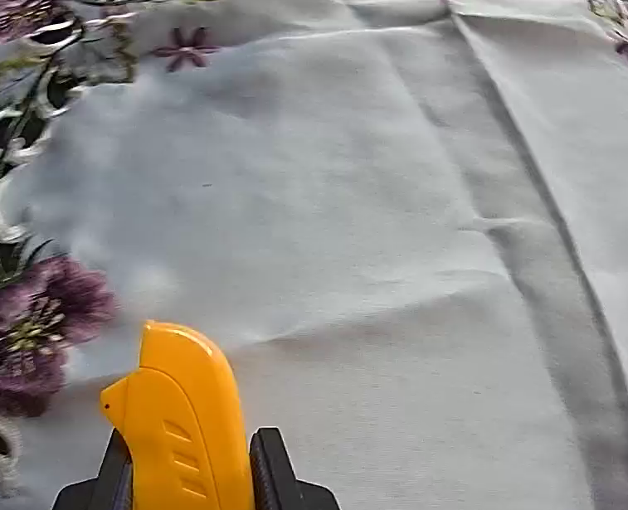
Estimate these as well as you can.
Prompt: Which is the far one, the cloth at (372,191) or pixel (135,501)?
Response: It would be the cloth at (372,191).

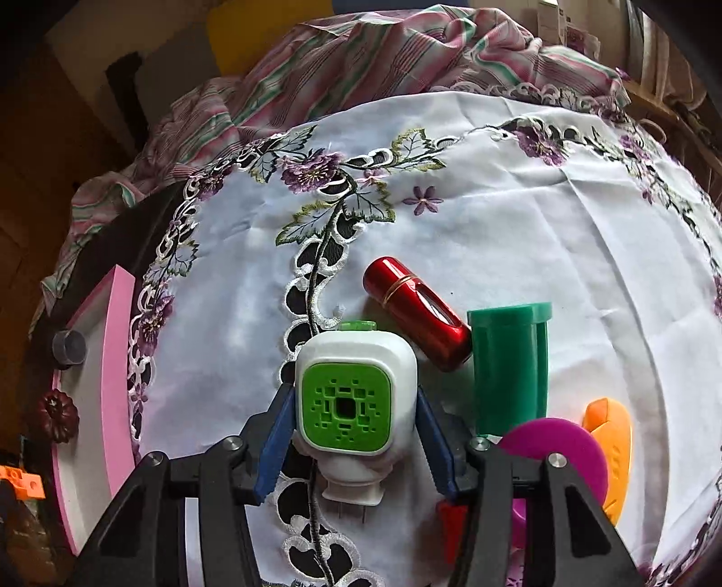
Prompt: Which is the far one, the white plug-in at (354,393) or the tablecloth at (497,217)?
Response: It would be the tablecloth.

